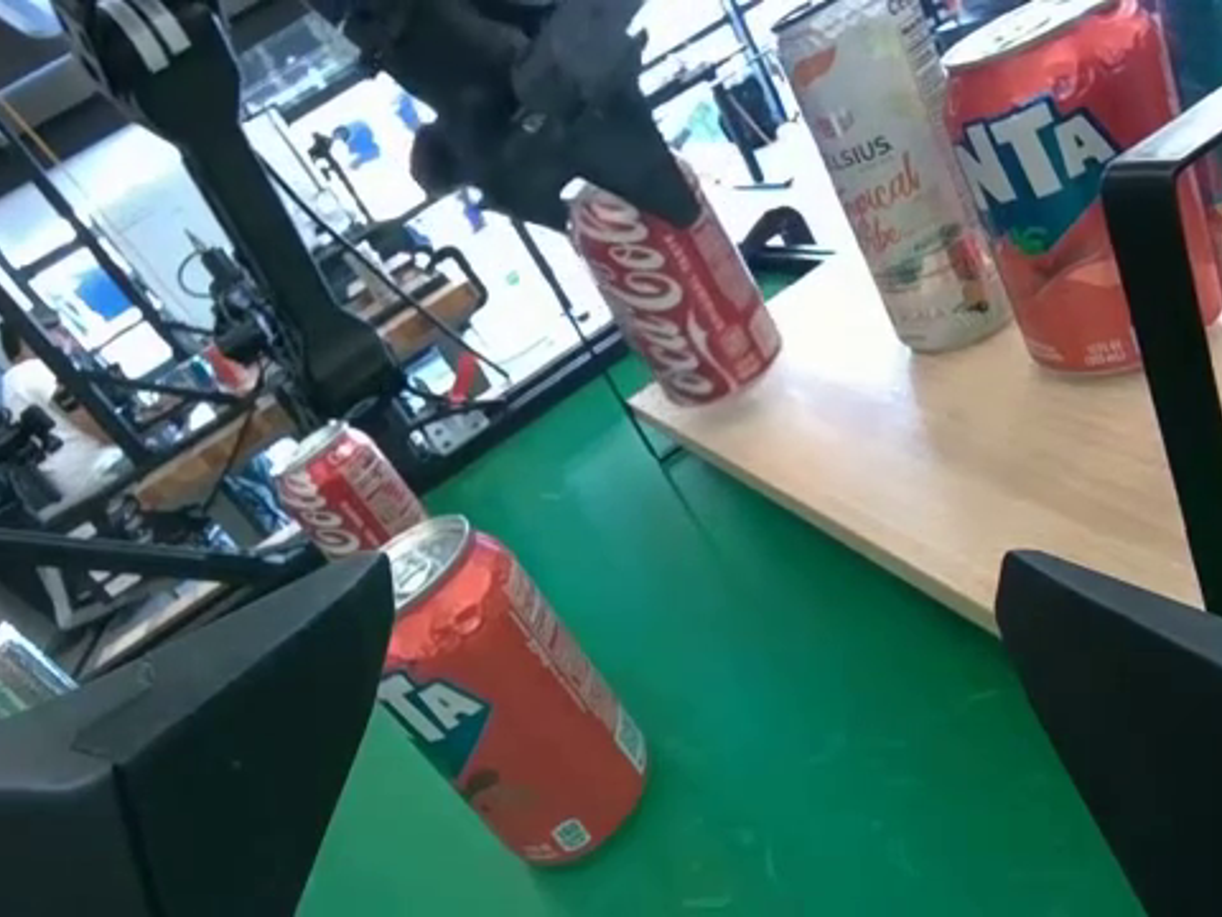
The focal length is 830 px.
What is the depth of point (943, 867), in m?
0.233
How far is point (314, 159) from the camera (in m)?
2.955
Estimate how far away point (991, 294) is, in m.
0.353
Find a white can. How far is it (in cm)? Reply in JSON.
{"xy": [859, 54], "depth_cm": 30.5}
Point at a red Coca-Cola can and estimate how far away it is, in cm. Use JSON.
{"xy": [673, 271], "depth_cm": 36.7}
